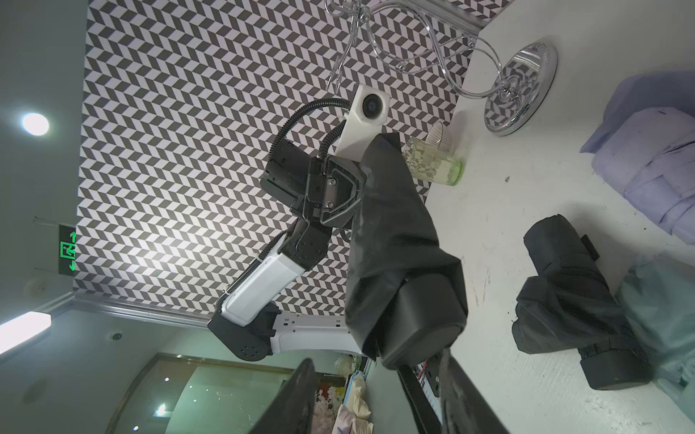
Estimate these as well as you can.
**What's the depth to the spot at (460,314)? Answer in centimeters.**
10.5 cm

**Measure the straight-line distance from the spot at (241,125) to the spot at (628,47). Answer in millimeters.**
712 mm

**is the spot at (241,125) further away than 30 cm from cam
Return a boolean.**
true

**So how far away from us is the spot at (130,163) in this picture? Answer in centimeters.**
62.0 cm

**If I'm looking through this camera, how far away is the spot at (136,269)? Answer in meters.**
0.698 m

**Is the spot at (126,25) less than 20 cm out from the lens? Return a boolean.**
false

